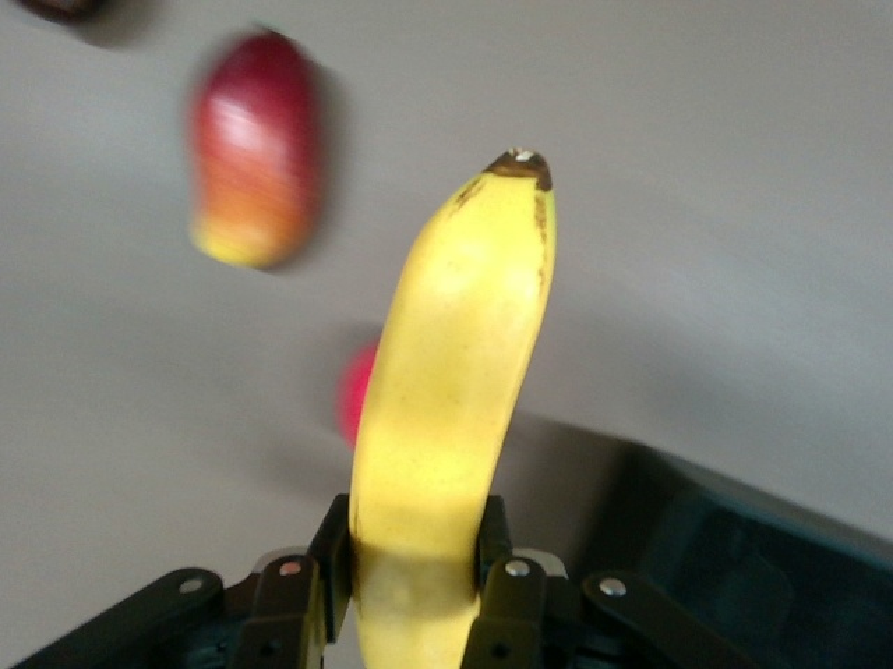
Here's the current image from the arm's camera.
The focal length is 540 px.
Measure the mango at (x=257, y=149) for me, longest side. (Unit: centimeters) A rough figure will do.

approx. 12 centimeters

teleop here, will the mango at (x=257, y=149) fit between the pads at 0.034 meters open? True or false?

false

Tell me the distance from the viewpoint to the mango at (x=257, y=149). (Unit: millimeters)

approx. 265 millimeters

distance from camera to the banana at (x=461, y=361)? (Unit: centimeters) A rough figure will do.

approx. 11 centimeters

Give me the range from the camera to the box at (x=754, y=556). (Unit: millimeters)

approx. 356 millimeters

